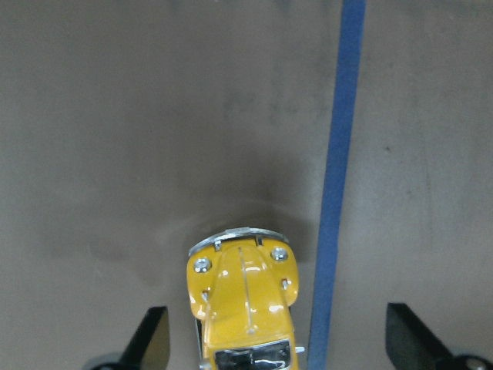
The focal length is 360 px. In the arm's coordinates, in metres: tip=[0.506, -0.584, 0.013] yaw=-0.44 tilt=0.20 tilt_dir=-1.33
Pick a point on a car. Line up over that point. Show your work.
Car: at (242, 270)
Spot straight below the gripper: (275, 316)
Offset right in the picture ~ -0.015 m
Offset up in the picture ~ 0.027 m
Picture right, in the arm's axes = (cos(yaw), sin(yaw)) = (cos(-0.44), sin(-0.44)) = (0.905, -0.426)
Picture up, in the arm's axes = (-sin(yaw), cos(yaw)) = (0.426, 0.905)
Move = offset right * picture right + offset up * picture up = -0.015 * (0.905, -0.426) + 0.027 * (0.426, 0.905) = (-0.002, 0.031) m
Target = tip + move = (0.506, -0.584) + (-0.002, 0.031) = (0.504, -0.553) m
Length of the move = sqrt((-0.002)**2 + 0.031**2) = 0.031 m
Lined up to begin with (within 0.02 m)? 0.031 >= 0.02, so no
